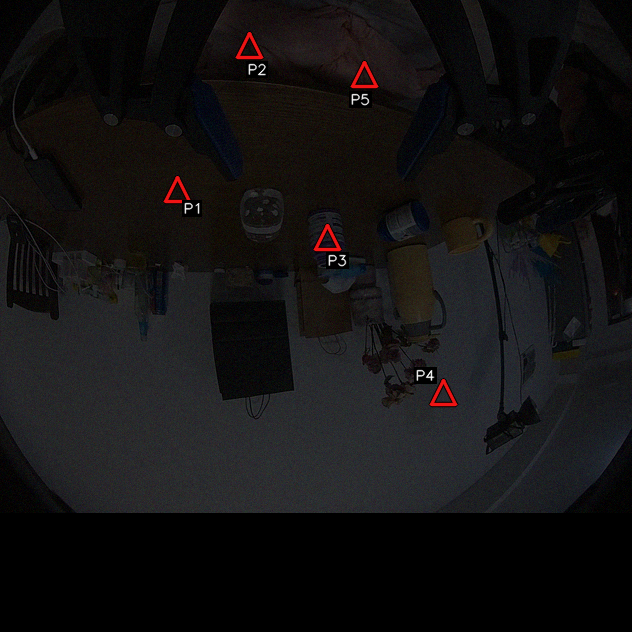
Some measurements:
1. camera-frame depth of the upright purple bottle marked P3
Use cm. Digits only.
41.7
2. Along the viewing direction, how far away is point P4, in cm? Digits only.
100.9
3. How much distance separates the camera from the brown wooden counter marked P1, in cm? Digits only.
31.6
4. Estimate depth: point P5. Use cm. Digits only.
31.5
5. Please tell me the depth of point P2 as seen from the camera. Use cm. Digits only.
25.1
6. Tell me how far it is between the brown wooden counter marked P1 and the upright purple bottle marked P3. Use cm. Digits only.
25.9
